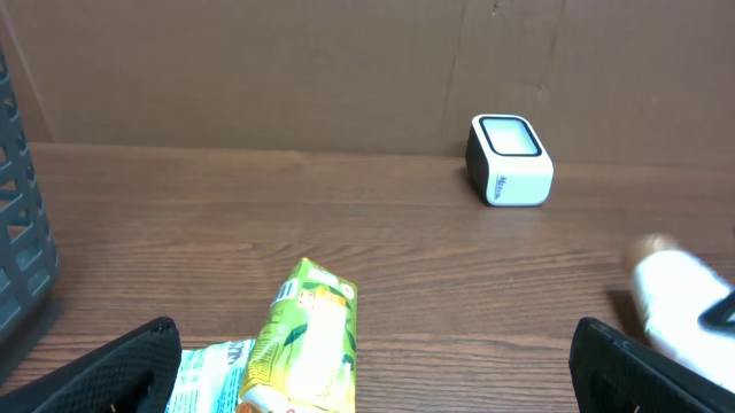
Prompt: Report the horizontal and vertical correction that brings the gripper in line with the green packet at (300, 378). I need it in inches.
Response: left 1.6 in and down 4.6 in

Prompt: Distance the end effector must still advance to draw even with the green packet? I need it in inches.
Response: 3.3 in

Prompt: Depth of the small white box-shaped scanner from the viewer? I need it in inches.
Response: 19.0 in

